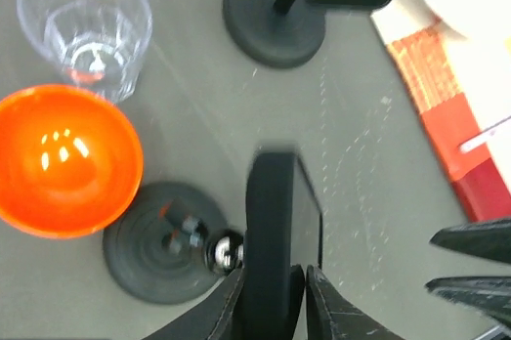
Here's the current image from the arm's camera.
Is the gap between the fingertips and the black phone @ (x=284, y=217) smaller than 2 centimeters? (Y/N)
N
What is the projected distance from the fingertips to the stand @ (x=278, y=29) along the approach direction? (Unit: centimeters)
32.6 centimeters
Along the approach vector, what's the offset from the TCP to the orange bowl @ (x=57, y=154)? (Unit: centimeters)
15.5 centimeters
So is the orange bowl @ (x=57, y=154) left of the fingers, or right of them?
left
